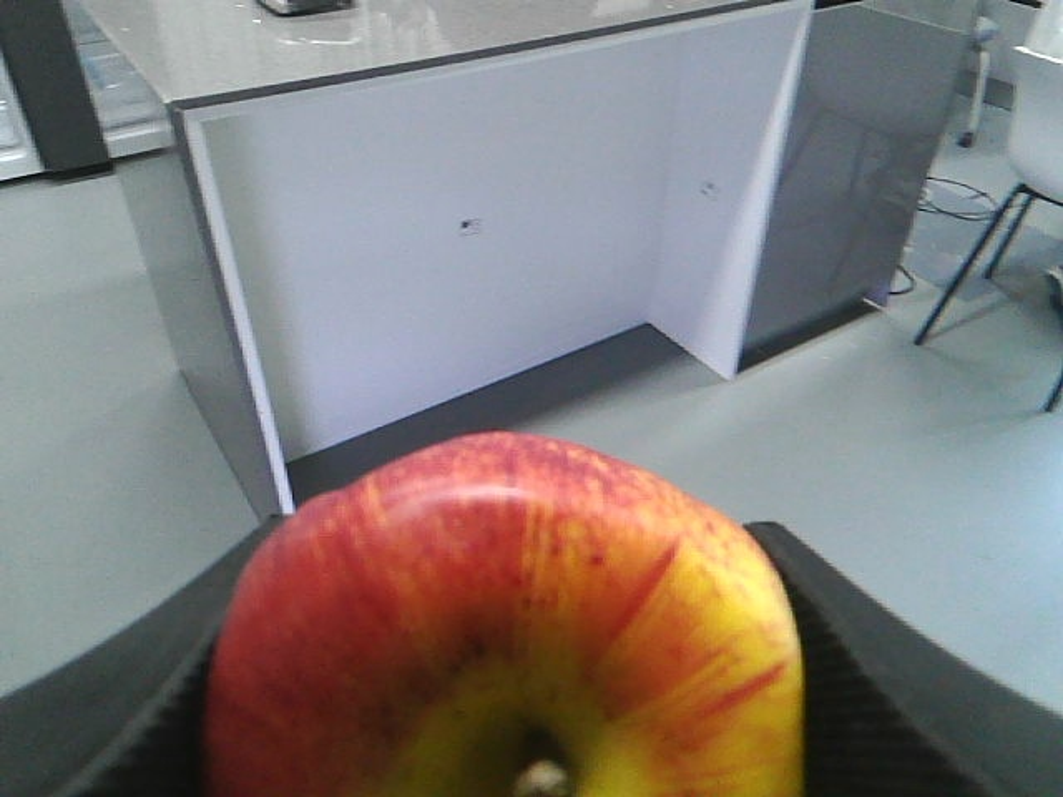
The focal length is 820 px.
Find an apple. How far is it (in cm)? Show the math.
Pixel: (507, 615)
Endpoints: (228, 614), (791, 614)
Apparent size = 791 − 228 = 563 px
Real size ≈ 6.2 cm
Depth = focal length × real size / apparent size = 820 × 6.2 / 563 = 9.0 cm
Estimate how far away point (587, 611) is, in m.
0.085
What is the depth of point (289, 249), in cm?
151.6
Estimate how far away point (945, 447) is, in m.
1.896
